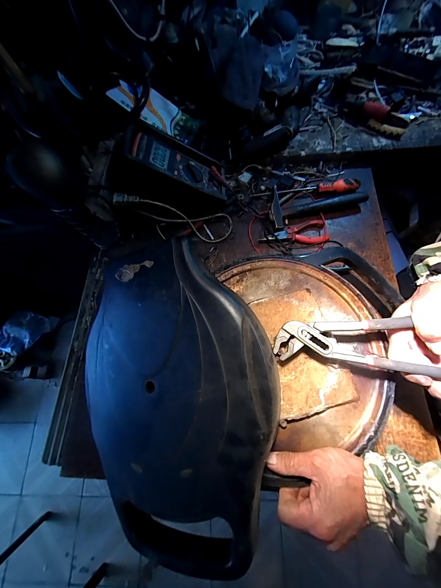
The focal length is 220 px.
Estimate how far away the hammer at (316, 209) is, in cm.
48.8
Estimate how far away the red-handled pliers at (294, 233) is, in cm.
46.6
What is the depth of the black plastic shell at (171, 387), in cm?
28.9
